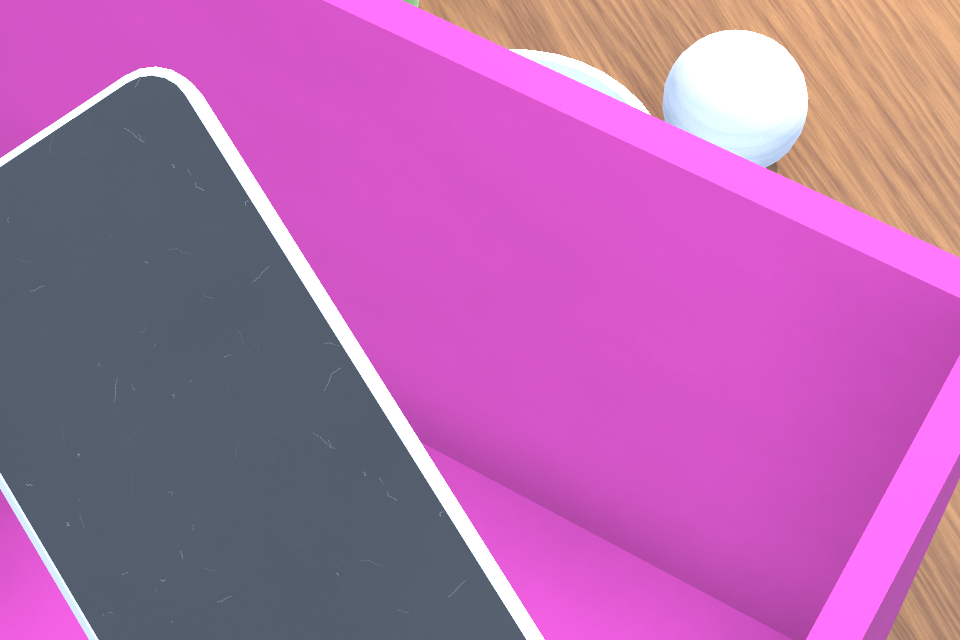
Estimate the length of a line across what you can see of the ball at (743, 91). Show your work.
Real span ≈ 3.8 cm
Endpoints: (676, 60), (804, 120)
Apparent span = √((804 − 676)² + (120 − 60)²) = 141 px
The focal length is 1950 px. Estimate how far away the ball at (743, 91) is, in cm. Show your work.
Depth = focal length × real span / apparent span = 1950 × 3.8 / 141 = 52.6 cm
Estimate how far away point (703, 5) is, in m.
0.582
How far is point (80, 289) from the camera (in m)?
0.352
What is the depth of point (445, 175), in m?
0.390
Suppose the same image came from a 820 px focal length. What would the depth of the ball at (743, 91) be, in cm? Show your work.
Depth = focal length × real span / apparent span = 820 × 3.8 / 141 = 22.1 cm
